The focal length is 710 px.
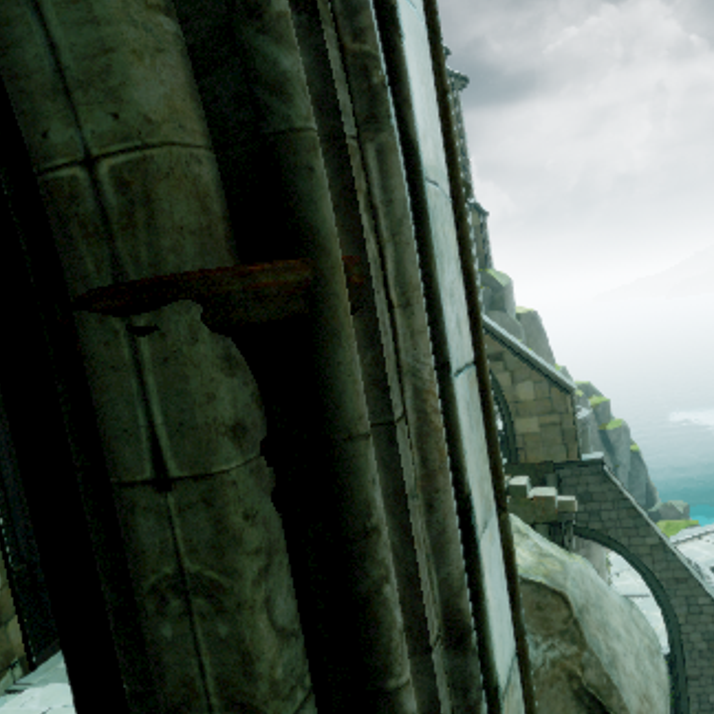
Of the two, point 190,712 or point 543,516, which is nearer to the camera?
point 190,712

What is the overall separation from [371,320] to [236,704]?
86 centimetres

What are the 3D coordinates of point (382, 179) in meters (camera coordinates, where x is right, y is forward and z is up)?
(0.06, 1.64, 0.40)

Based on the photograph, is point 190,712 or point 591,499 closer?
point 190,712

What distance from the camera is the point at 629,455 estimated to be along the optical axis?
126ft

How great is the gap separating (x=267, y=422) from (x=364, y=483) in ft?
0.83

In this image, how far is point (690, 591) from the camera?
20597mm

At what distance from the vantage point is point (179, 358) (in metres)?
1.39

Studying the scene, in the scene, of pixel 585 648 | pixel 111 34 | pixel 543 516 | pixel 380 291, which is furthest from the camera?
pixel 543 516

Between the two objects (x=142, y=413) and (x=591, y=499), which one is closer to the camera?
(x=142, y=413)

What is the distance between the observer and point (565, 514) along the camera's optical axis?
17794 millimetres

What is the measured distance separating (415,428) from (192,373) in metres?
0.56

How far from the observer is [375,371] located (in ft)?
5.26

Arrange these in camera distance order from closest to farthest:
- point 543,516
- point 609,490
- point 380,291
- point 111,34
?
point 111,34 < point 380,291 < point 543,516 < point 609,490

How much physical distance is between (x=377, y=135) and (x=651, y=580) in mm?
22820

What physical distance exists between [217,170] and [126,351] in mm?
411

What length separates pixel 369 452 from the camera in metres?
1.48

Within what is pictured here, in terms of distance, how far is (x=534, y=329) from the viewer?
35.4 metres

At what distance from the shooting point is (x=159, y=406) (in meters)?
1.42

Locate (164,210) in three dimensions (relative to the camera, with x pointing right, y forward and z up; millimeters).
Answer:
(-348, 1364, 264)

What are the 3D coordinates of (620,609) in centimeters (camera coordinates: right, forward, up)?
(142, 359, -137)

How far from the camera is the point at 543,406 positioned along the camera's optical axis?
21637 millimetres

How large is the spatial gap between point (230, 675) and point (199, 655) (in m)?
0.08
